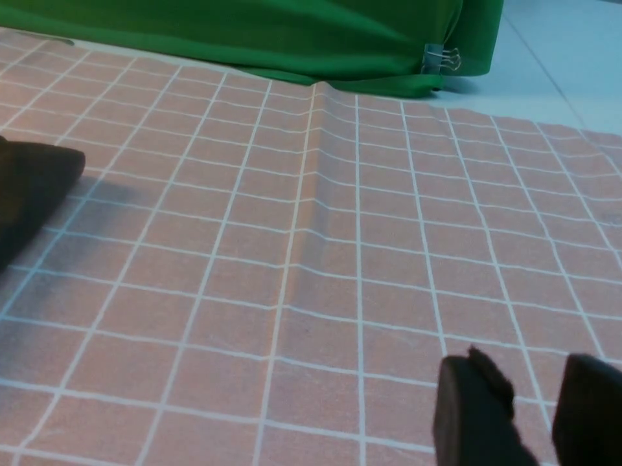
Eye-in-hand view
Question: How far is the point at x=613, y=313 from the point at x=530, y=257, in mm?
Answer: The distance is about 67 mm.

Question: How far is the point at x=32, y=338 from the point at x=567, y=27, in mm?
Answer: The distance is about 1079 mm.

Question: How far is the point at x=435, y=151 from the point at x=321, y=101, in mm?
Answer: The distance is about 136 mm.

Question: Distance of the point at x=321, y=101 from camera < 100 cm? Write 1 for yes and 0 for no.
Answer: 1

